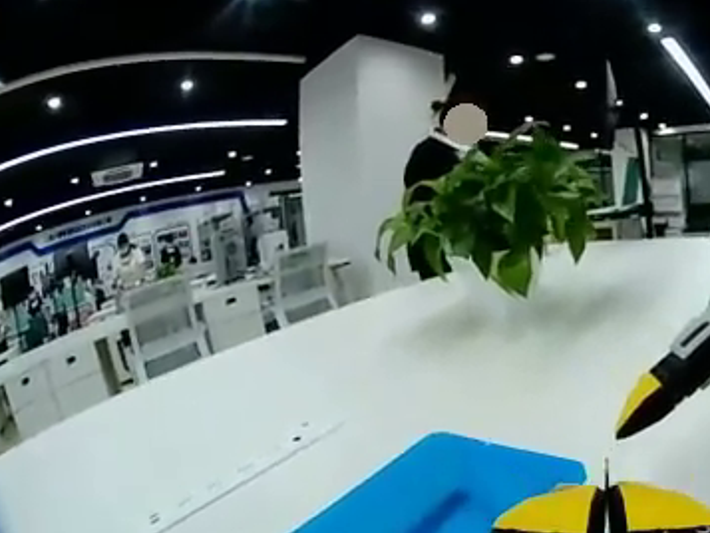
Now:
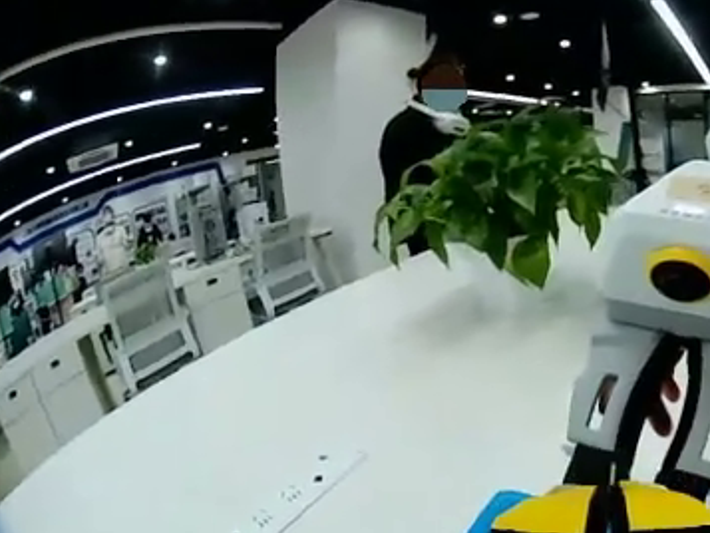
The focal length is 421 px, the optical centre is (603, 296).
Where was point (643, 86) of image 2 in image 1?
[660, 127]
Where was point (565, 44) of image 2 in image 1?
[581, 85]
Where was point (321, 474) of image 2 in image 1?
[300, 435]
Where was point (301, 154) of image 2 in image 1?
[324, 185]
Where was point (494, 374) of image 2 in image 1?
[472, 368]
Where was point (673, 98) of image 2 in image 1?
[690, 139]
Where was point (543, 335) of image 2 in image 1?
[525, 339]
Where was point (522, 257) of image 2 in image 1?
[506, 268]
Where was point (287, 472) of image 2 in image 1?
[275, 435]
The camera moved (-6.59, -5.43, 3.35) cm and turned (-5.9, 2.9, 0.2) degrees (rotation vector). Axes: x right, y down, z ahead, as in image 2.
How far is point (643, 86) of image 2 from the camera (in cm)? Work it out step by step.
In image 1: (660, 127)
Lens distortion: too large to triangulate
Depth ≈ 540.4 cm
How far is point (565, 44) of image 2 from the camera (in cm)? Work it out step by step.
In image 1: (581, 85)
Lens distortion: too large to triangulate
Depth ≈ 445.9 cm
